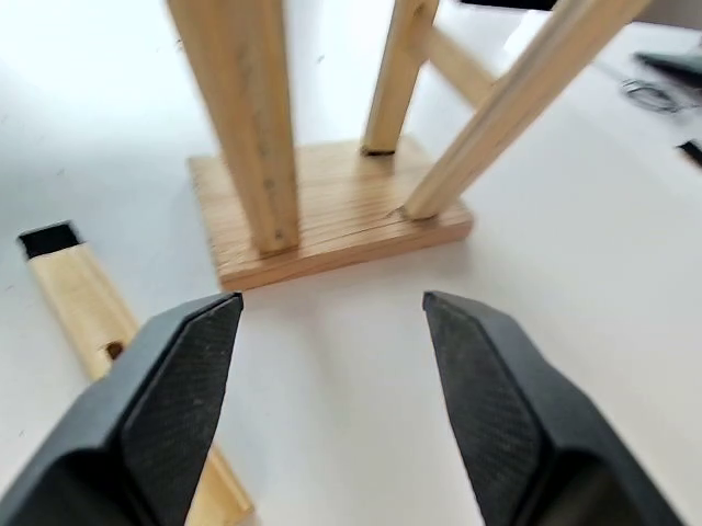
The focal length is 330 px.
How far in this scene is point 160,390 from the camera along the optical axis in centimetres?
6.0

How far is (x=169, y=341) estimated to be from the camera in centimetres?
6.6

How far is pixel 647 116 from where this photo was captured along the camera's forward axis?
527 millimetres

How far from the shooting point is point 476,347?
0.070 m

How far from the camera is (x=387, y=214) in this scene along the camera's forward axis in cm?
28.9

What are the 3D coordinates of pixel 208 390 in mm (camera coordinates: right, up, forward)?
(-32, -26, 79)

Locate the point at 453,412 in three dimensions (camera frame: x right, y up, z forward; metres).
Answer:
(0.027, -0.032, 0.082)

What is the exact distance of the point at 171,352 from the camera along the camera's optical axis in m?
0.064

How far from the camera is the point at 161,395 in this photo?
0.199 ft

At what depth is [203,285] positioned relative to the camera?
246mm

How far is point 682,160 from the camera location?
46.8cm

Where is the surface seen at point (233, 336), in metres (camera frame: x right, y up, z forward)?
(-0.032, -0.016, 0.096)

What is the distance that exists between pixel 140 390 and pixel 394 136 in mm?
316
